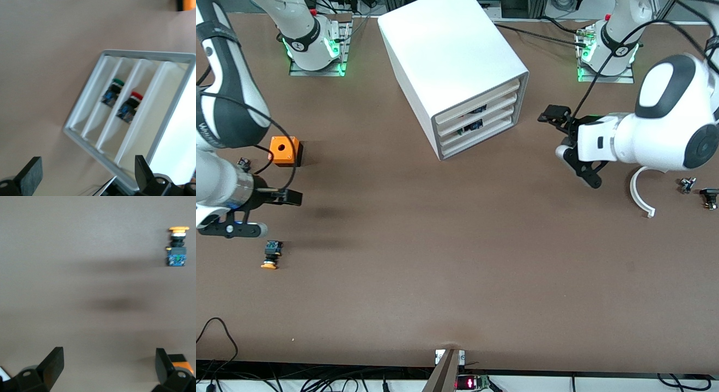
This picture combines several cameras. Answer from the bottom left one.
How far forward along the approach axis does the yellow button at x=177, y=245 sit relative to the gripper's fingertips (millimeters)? 181mm
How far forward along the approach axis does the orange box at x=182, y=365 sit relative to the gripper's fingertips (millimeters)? 215mm
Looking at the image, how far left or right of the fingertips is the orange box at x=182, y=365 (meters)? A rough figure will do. Right: 0.17m
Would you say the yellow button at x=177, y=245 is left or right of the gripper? Right
